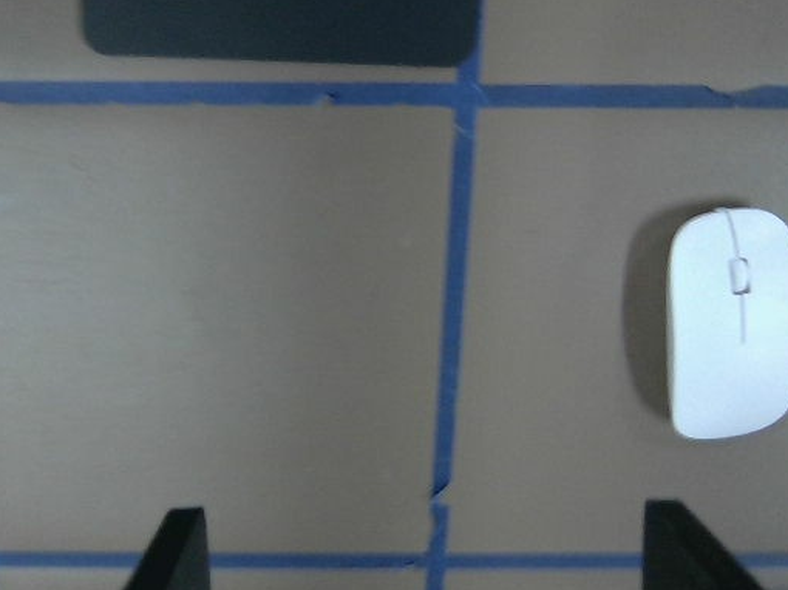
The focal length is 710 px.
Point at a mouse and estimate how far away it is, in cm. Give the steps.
Position in the image: (733, 266)
Edge pixels: (736, 209), (736, 434)
Span in pixels = 434 − 209 = 225 px
Actual span ≈ 10.8 cm
Distance from the camera = focal length × actual span / span in pixels = 710 × 10.8 / 225 = 34.1 cm
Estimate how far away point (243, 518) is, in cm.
36.8
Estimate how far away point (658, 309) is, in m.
0.34
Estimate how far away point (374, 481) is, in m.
0.36
